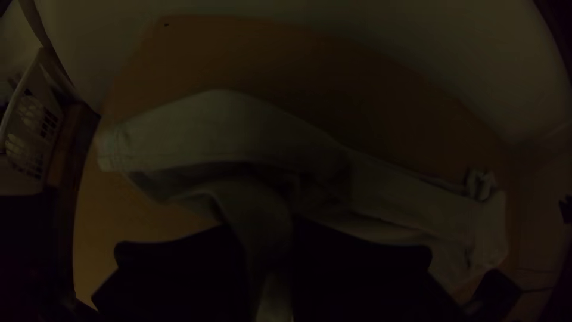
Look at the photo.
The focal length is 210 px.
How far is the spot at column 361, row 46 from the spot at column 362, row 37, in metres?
0.019 m
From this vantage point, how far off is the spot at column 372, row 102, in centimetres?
22.9 cm
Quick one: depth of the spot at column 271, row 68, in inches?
8.6 in
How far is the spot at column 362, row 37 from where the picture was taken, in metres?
0.265 m
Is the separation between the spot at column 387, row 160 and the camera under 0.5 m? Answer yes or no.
yes
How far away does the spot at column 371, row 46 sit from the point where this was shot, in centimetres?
27.8 cm
